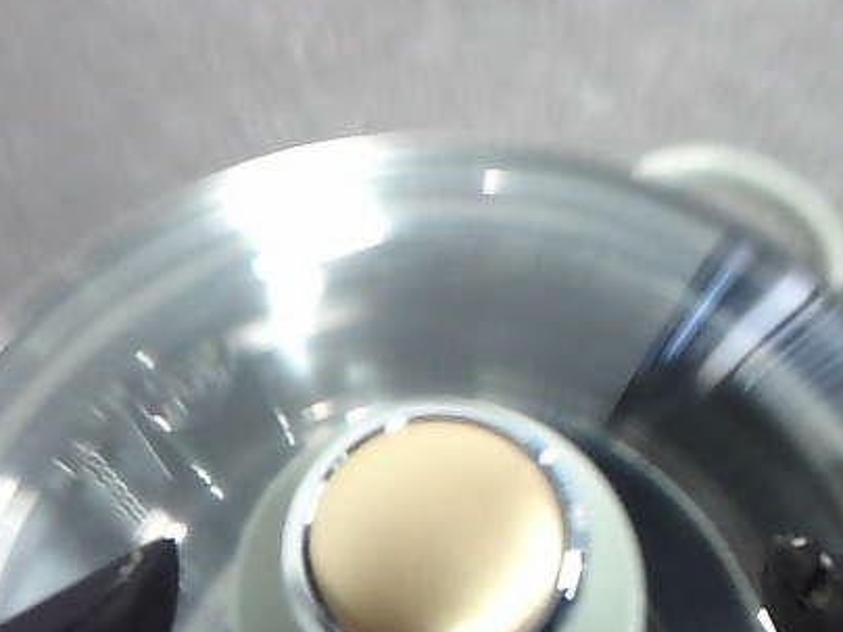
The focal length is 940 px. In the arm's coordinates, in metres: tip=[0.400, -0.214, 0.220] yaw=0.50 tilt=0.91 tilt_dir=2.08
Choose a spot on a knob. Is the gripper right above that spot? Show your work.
Knob: pixel (441, 601)
Where the gripper would land: (476, 580)
Gap right in the image ≈ -0.005 m
Gap up in the image ≈ -0.003 m
Image right, in the arm's axes = (cos(yaw), sin(yaw)) = (cos(0.50), sin(0.50)) = (0.878, 0.479)
Image up, in the arm's axes = (-sin(yaw), cos(yaw)) = (-0.479, 0.878)
Move = gap right * image right + gap up * image up = -0.005 * (0.878, 0.479) + (-0.003) * (-0.479, 0.878) = (-0.003, -0.005) m
Goal = tip + move = (0.400, -0.214) + (-0.003, -0.005) = (0.397, -0.219) m
Length of the move = sqrt((-0.003)^2 + (-0.005)^2) = 0.006 m
Lined up (within 0.02 m)? 0.006 < 0.02, so yes
